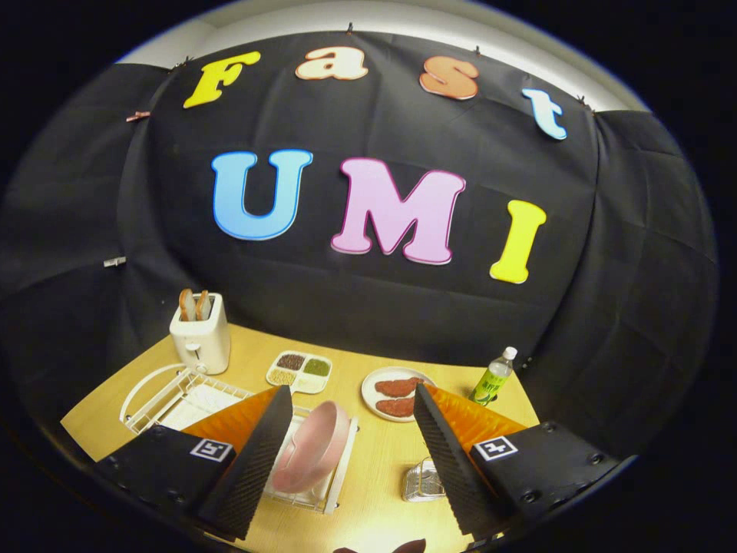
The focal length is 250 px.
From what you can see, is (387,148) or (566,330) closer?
(387,148)

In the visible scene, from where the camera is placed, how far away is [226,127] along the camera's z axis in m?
0.58

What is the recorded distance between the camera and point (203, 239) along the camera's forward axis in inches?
28.12

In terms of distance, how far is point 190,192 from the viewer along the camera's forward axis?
0.65 meters

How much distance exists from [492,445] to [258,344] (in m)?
0.75

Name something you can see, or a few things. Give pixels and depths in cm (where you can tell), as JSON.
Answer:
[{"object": "pink plate", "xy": [312, 448]}, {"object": "green bottle", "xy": [494, 375], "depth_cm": 48.1}, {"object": "table", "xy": [390, 461], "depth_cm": 35.7}, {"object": "wire basket", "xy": [423, 482]}, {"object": "white dish rack", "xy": [183, 395], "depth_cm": 39.6}, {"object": "white toaster", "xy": [201, 334], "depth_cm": 45.9}]

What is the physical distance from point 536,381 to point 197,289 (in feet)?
4.83

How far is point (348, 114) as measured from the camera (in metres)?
0.58

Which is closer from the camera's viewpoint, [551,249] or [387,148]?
[387,148]

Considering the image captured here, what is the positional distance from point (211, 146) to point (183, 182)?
17.7cm

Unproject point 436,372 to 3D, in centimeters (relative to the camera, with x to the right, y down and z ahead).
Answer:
(20.0, 31.7, 66.2)

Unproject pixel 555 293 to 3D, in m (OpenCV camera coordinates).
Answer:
(0.724, 0.063, 0.776)

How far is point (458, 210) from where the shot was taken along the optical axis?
2.266 ft

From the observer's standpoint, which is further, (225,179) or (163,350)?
(225,179)

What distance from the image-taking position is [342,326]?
806 millimetres

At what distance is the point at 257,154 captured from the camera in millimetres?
621

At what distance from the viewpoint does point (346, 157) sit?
0.63 meters

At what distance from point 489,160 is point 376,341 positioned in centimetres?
77.1
